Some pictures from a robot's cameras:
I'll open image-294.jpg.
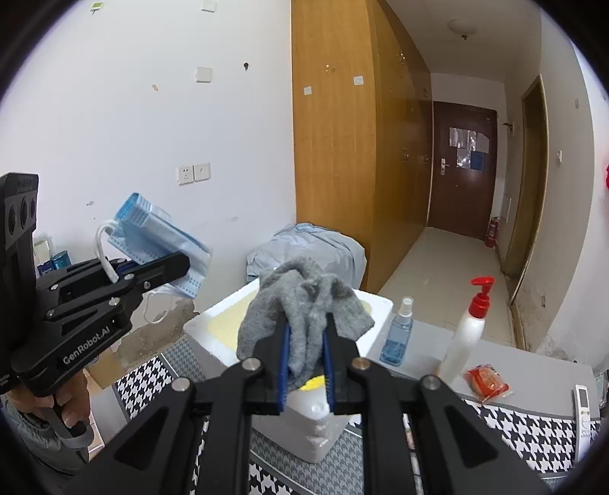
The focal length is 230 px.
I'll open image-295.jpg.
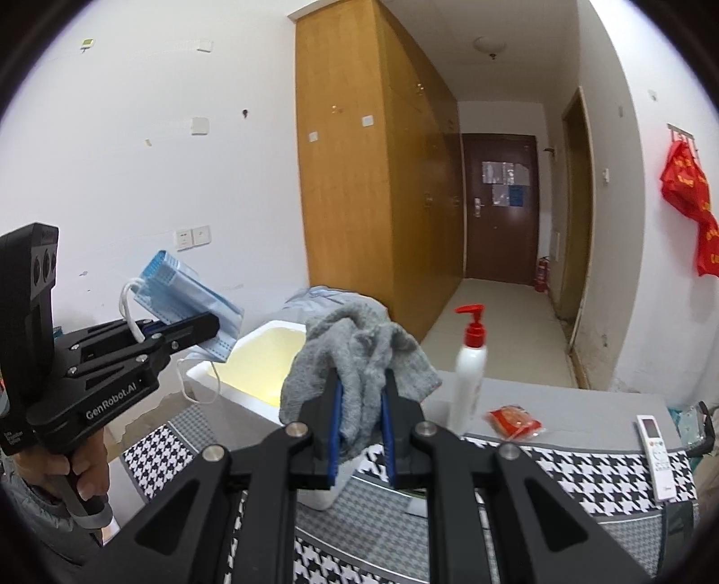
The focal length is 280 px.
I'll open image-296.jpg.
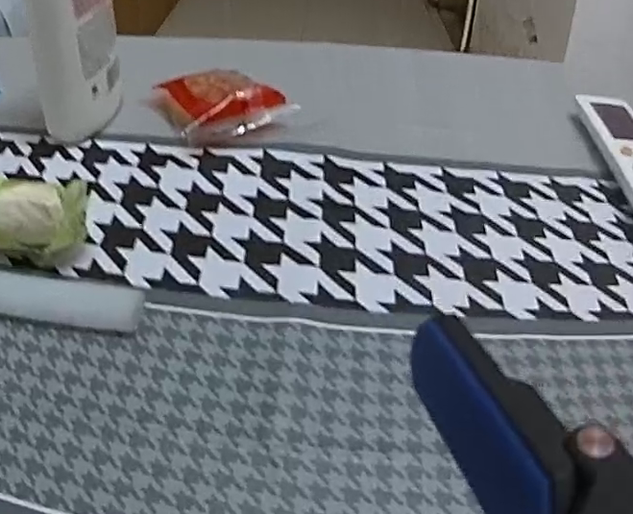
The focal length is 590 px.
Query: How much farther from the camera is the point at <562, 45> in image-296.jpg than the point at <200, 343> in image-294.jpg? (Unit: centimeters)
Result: 102.3
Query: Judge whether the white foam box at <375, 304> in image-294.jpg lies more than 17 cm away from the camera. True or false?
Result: True
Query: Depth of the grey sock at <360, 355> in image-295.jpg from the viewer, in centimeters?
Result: 11.9
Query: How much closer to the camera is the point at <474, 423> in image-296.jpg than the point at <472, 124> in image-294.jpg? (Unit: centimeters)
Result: 220.9
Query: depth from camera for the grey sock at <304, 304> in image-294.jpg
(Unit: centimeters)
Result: 11.6
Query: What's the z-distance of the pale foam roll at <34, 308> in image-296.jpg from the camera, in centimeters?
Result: 23.4
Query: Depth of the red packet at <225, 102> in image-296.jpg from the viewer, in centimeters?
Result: 33.6
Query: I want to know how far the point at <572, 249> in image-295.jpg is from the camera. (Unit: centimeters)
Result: 197.0
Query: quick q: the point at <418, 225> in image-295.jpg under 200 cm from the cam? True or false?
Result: True
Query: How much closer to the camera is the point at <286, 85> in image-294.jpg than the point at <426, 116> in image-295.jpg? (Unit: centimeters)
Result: 50.0
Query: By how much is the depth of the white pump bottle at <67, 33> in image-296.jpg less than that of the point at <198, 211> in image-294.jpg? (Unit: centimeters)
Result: 77.1
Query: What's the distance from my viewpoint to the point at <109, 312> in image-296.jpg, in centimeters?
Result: 23.6
